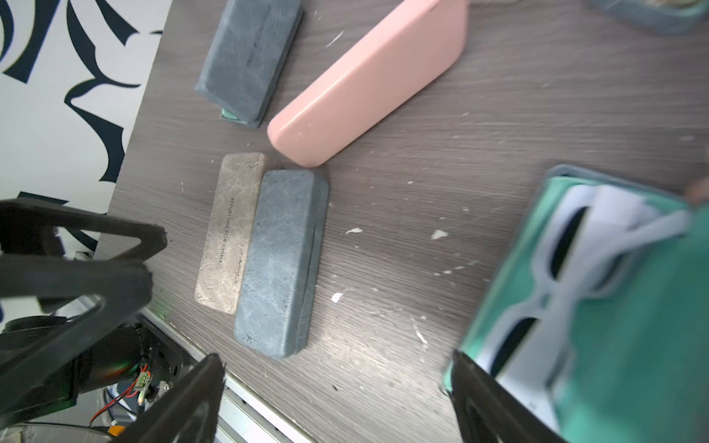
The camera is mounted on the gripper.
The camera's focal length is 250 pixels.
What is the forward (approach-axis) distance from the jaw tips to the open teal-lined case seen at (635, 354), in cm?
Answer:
Around 2.1 centimeters to go.
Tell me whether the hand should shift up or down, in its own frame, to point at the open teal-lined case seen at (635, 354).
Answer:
Move down.
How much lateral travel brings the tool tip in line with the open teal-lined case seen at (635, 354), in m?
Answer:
About 0.143 meters to the right.
